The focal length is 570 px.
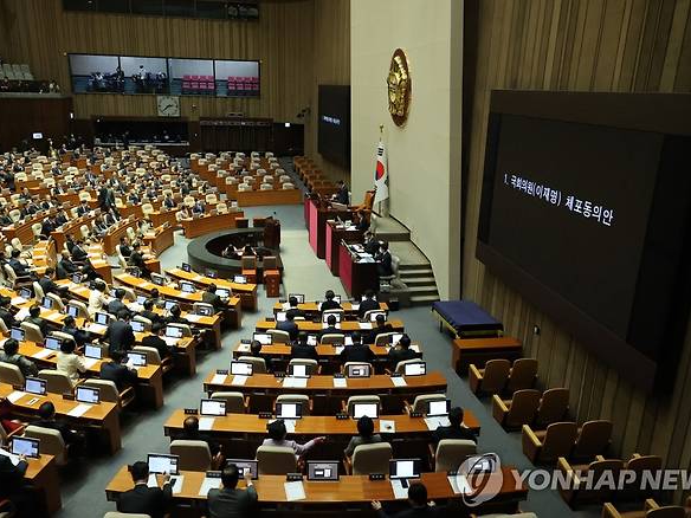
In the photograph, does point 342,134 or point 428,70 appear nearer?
point 428,70

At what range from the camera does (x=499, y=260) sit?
1044cm

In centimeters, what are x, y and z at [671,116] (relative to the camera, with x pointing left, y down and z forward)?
(-354, -155, 623)

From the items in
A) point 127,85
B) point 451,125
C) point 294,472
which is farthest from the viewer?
point 127,85

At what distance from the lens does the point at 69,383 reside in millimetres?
7906

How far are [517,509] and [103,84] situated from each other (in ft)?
112

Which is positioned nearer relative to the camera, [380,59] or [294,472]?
[294,472]

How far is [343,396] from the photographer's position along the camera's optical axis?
8.19 m

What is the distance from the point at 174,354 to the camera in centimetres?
971

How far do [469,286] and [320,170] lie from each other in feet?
61.4

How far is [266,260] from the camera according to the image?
49.3ft

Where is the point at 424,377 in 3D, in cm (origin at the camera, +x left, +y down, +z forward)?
(-119, 179, 864)

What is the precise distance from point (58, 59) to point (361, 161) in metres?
21.5

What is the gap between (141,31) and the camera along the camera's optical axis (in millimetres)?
32983

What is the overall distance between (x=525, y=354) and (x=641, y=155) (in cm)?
453

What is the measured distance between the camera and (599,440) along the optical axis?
7.30m

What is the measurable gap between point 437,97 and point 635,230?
7.25 metres

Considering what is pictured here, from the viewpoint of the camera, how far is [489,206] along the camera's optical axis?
10964 mm

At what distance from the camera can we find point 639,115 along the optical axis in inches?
264

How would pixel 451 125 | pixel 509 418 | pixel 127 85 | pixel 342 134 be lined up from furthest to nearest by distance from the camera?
pixel 127 85, pixel 342 134, pixel 451 125, pixel 509 418

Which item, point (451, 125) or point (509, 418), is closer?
point (509, 418)

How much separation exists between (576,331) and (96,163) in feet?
83.9

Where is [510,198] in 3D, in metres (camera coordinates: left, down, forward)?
(-2.90, -1.07, 10.07)
